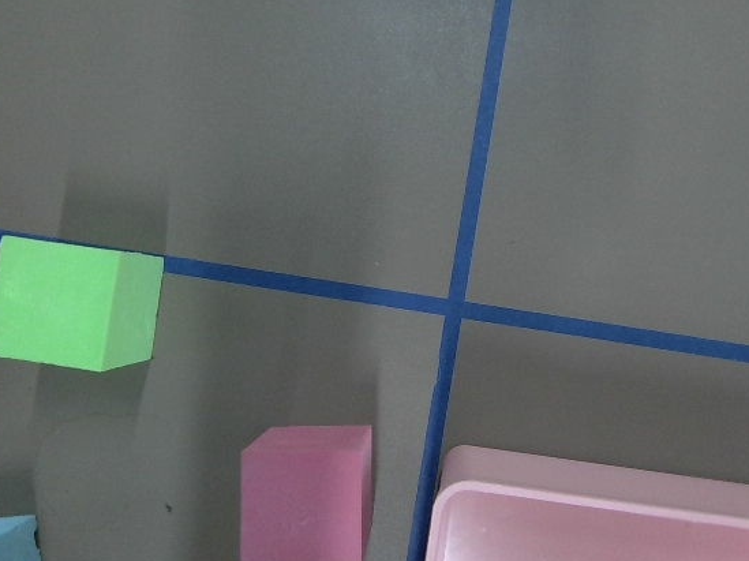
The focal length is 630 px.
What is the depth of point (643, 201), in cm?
37.8
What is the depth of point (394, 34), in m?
0.380
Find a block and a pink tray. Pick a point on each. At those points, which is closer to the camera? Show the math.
Block: pixel (70, 305), depth ≈ 31.5 cm
Pink tray: pixel (534, 527), depth ≈ 37.3 cm
Depths: 31.5 < 37.3
Closer: block
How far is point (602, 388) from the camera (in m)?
0.376
